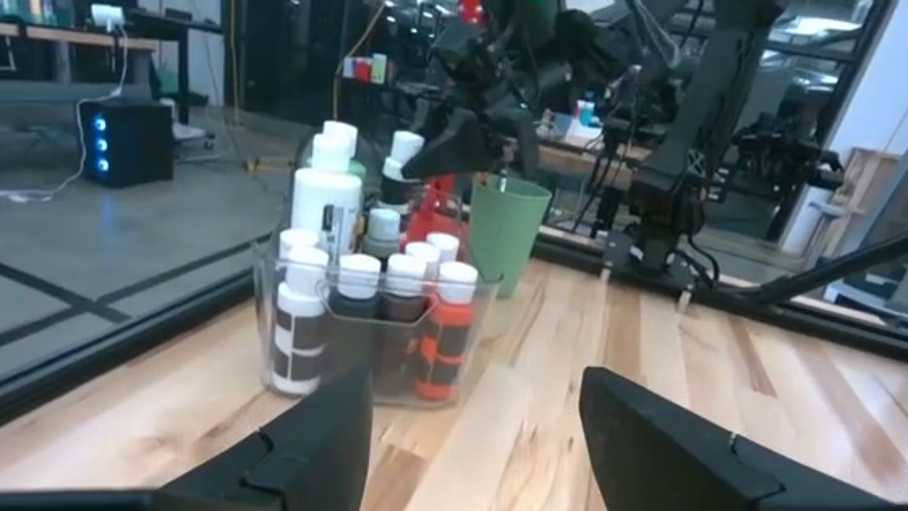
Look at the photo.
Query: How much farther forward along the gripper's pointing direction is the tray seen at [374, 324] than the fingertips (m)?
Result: 0.222 metres.
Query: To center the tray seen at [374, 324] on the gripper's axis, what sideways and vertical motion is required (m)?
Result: 0.055 metres to the left and 0.079 metres down.
